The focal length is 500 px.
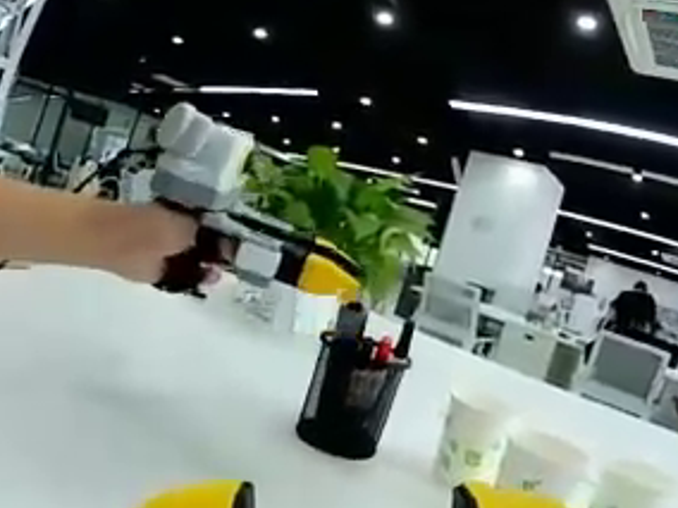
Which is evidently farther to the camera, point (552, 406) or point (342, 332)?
point (552, 406)

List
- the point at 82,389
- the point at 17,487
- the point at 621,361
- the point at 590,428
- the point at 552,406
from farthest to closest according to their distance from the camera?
1. the point at 621,361
2. the point at 552,406
3. the point at 590,428
4. the point at 82,389
5. the point at 17,487

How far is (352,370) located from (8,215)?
32.3 cm

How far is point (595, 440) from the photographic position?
712mm

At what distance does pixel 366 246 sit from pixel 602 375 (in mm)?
2267

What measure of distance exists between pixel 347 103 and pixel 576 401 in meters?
4.44

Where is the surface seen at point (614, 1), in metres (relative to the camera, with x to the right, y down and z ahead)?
(1.407, -1.297, 2.050)

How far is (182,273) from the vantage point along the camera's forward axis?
40.3cm

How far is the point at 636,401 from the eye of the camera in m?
2.35

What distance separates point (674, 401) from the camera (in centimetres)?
241.8

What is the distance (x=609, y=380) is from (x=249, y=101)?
14.164 ft

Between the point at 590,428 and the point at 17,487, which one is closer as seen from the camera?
the point at 17,487

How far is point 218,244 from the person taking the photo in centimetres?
39.2

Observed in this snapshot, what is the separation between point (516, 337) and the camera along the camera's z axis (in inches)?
129.23

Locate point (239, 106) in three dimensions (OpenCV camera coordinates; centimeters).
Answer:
(-105.8, -159.2, 516.6)

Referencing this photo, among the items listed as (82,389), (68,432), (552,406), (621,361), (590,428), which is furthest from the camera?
(621,361)

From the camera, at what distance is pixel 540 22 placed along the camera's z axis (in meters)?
3.01

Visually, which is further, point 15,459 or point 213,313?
point 213,313

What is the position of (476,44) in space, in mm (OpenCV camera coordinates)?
(1088, -1667, 3638)

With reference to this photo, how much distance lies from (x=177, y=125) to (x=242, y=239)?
103 millimetres

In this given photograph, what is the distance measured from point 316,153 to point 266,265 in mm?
518

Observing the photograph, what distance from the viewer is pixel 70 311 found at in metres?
0.57

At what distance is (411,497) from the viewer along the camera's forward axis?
1.257ft
